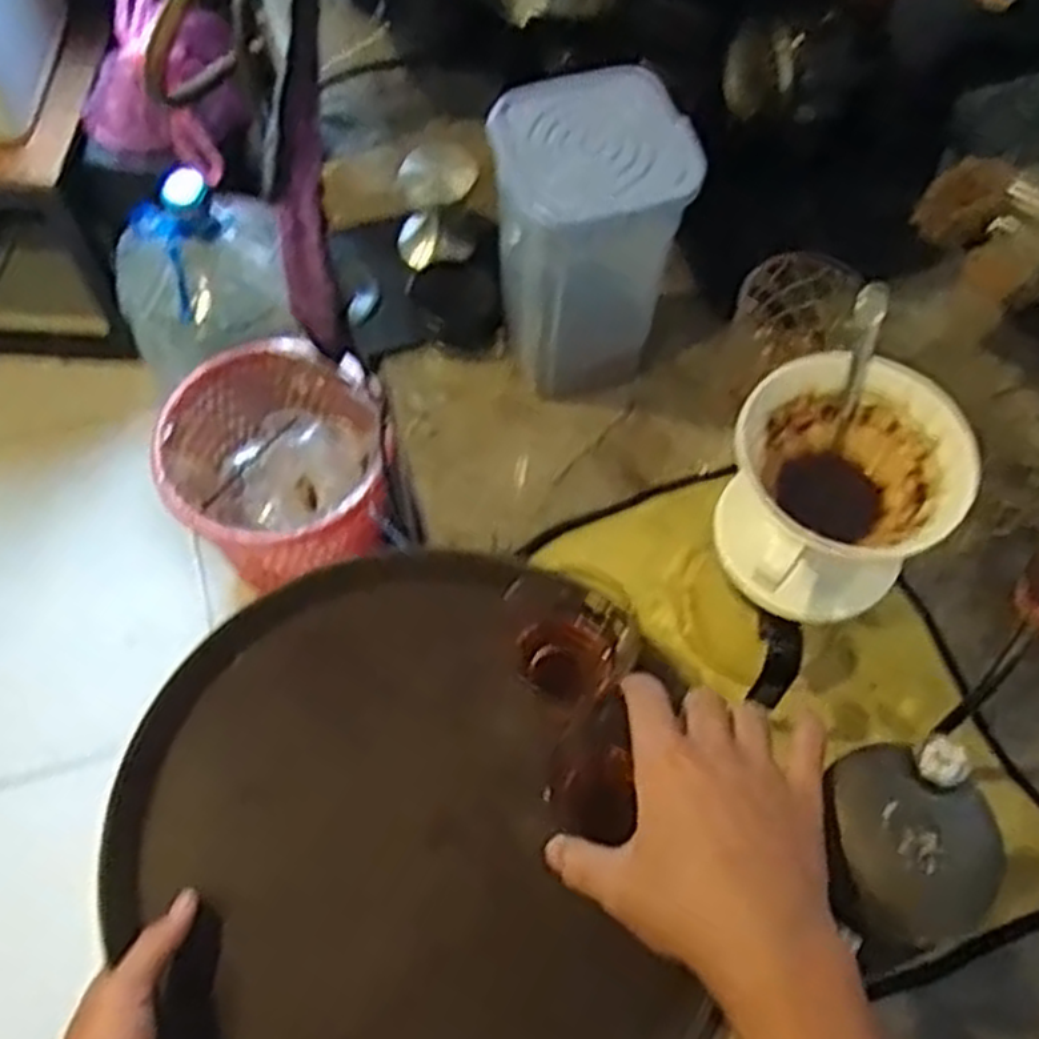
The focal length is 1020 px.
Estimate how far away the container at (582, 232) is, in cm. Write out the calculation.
Endpoints: (586, 71), (616, 385)
True size ≈ 20.4 cm
Size in pixels = √((616 - 586)² + (385 - 71)²) = 315 px
Distance = focal length · true size / size in pixels = 1020 · 20.4 / 315 = 66.1 cm
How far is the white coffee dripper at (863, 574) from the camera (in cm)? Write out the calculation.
Endpoints: (842, 351), (842, 621)
True size ≈ 14.3 cm
Size in pixels = 621 - 351 = 270 px
Distance = focal length · true size / size in pixels = 1020 · 14.3 / 270 = 54.0 cm
